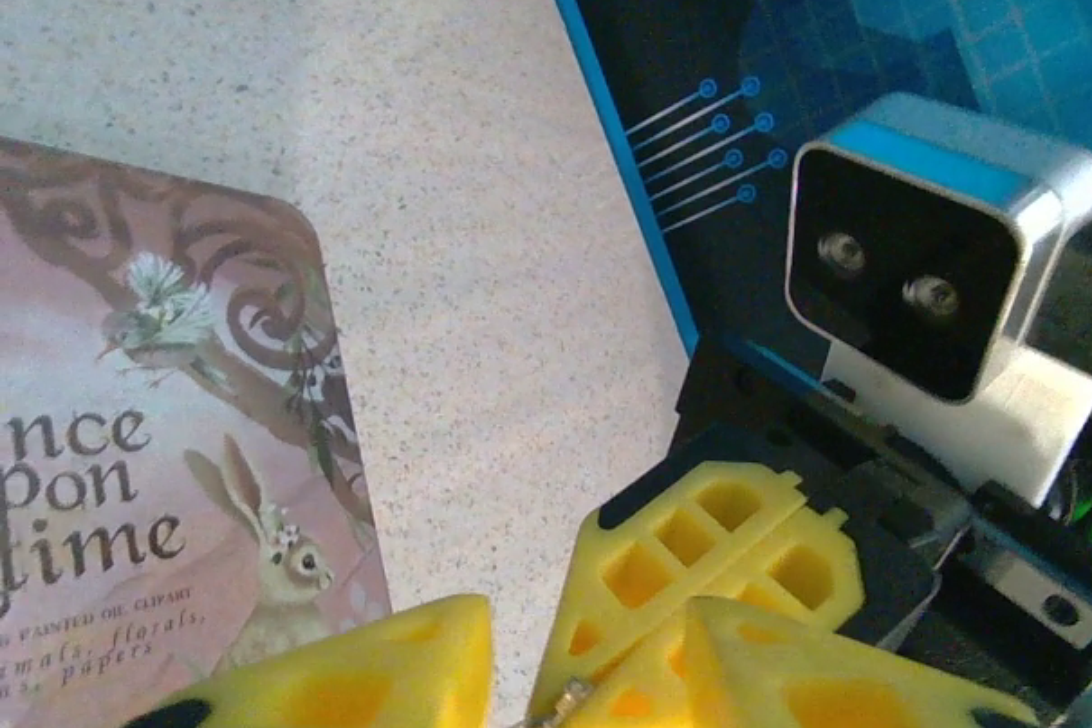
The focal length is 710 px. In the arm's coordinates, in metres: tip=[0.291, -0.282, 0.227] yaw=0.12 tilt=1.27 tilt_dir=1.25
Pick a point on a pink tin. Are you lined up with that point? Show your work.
Pink tin: pixel (163, 410)
Going straight down, the gripper lands at: (129, 701)
Offset right in the picture ≈ -0.016 m (measured parallel to the ground, though from here the point appears right of the landing spot)
Offset up in the picture ≈ 0.068 m
Picture right, in the arm's axes = (cos(yaw), sin(yaw)) = (cos(0.12), sin(0.12)) = (0.993, 0.120)
Picture up, in the arm's axes = (-sin(yaw), cos(yaw)) = (-0.120, 0.993)
Move = offset right * picture right + offset up * picture up = -0.016 * (0.993, 0.120) + 0.068 * (-0.120, 0.993) = (-0.024, 0.066) m
Goal = tip + move = (0.291, -0.282) + (-0.024, 0.066) = (0.267, -0.216) m
Distance to move = sqrt((-0.024)^2 + 0.066^2) = 0.070 m
Lined up (within 0.02 m)? 0.070 >= 0.02, so no
